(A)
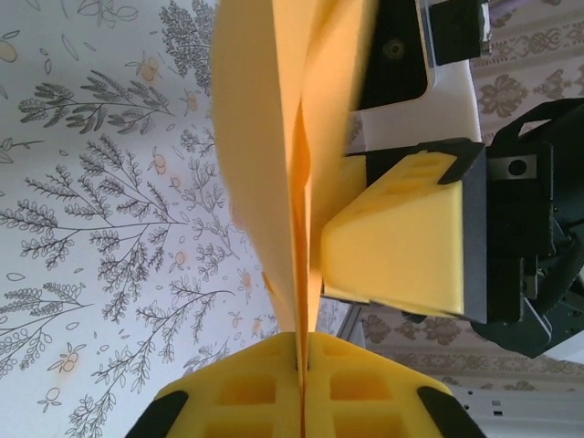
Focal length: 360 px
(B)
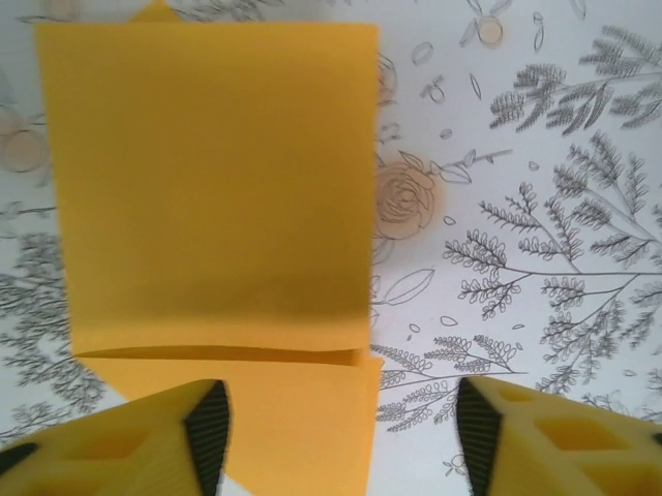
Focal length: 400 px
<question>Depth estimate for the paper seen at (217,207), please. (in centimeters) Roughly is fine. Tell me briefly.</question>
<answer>12 centimeters.</answer>
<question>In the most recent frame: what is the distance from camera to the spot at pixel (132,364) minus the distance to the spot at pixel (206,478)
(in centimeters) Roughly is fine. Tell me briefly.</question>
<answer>It's 5 centimeters farther away.</answer>
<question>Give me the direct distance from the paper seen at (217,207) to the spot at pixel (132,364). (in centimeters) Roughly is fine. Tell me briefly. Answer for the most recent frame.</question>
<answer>It comes to 6 centimeters.</answer>
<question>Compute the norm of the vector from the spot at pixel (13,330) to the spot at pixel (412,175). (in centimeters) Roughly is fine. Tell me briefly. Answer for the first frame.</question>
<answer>It comes to 17 centimeters.</answer>
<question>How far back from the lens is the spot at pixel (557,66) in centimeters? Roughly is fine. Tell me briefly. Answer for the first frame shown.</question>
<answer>The camera is 53 centimeters from the spot at pixel (557,66).</answer>
